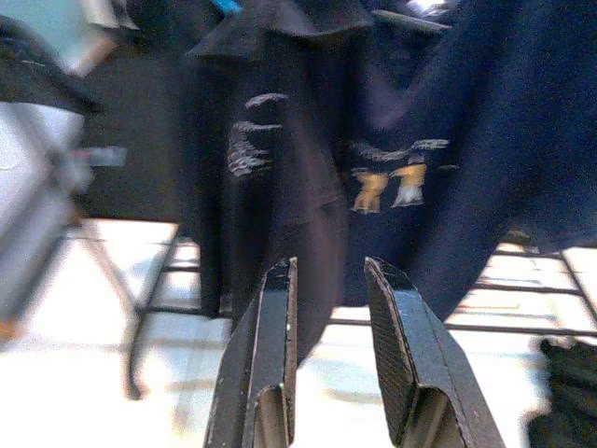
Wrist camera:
Input: For this photo, is the spot at pixel (x=375, y=297) or the spot at pixel (x=21, y=295) closer to the camera?
Output: spot at pixel (x=375, y=297)
Input: For this photo, is the spot at pixel (x=90, y=230) or the spot at pixel (x=381, y=161) closer to the camera?
Output: spot at pixel (x=381, y=161)
Input: For this photo, is the spot at pixel (x=371, y=198) or the spot at pixel (x=284, y=376) closer to the camera?
Output: spot at pixel (x=284, y=376)
Input: Roughly how far is the spot at pixel (x=90, y=230) from the spot at pixel (x=284, y=376) in the actual scene in cm?
Output: 61.5
Input: Give me the direct distance from the spot at pixel (x=381, y=384) to the spot at pixel (x=21, y=295). I need it in cm.
Output: 97.9
